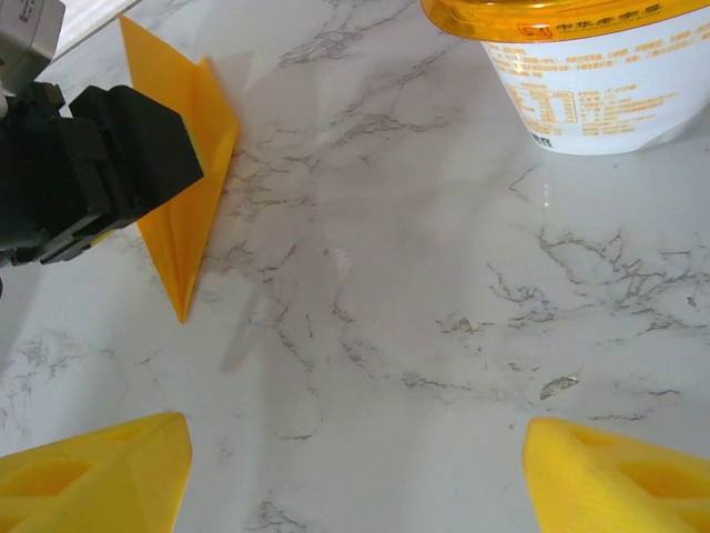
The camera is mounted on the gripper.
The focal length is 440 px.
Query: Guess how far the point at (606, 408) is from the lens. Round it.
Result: The camera is separated from the point at (606, 408) by 15 centimeters.
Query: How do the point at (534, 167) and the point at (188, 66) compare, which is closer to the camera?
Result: From the camera's viewpoint, the closer of the point at (534, 167) and the point at (188, 66) is the point at (534, 167).
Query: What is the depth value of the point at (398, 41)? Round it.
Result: Seen from the camera, the point at (398, 41) lies at a depth of 25 centimeters.
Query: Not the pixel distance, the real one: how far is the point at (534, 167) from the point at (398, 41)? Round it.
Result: Straight-line distance, the point at (534, 167) to the point at (398, 41): 12 centimeters.
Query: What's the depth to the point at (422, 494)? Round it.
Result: The point at (422, 494) lies at roughly 18 centimeters from the camera.
